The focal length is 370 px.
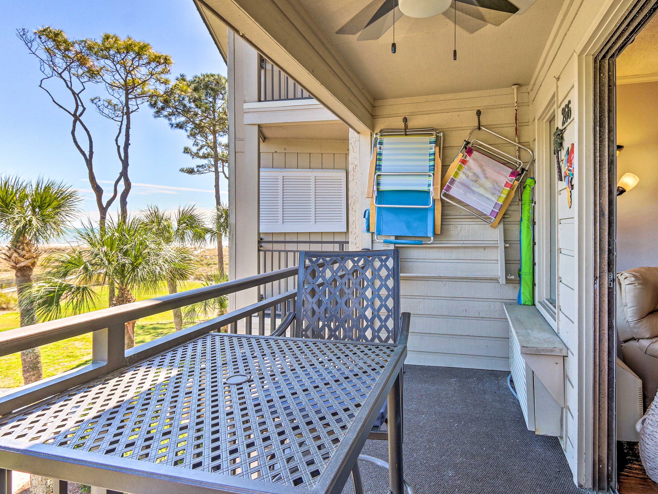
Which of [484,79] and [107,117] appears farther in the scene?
[107,117]

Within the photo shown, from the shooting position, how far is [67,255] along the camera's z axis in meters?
6.75

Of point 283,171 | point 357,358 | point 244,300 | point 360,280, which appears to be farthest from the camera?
point 283,171

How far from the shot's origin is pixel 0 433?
2.35 feet

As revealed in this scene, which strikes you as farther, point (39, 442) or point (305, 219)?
point (305, 219)

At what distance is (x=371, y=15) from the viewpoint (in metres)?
1.88

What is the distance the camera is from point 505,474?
1.90 metres

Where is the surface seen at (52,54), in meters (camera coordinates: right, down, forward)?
(-8.20, -5.73, 11.28)

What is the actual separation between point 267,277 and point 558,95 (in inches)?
81.6

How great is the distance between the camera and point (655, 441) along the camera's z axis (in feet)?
5.48

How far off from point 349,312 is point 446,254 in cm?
195

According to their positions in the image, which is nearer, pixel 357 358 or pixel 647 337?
pixel 357 358

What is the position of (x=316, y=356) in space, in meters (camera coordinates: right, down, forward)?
(-0.04, 0.35, 1.18)

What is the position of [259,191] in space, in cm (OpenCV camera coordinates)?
(-81, -65, 435)

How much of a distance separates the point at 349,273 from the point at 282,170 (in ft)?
14.6

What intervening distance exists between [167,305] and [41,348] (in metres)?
11.6

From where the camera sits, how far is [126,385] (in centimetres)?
94

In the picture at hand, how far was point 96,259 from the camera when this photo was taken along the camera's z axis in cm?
698

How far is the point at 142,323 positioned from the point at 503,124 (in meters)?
12.6

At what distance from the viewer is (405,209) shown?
10.9 feet

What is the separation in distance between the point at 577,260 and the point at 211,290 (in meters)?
1.74

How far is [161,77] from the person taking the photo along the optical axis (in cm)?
1291

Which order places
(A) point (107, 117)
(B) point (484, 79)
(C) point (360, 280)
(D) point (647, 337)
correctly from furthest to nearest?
1. (A) point (107, 117)
2. (B) point (484, 79)
3. (D) point (647, 337)
4. (C) point (360, 280)
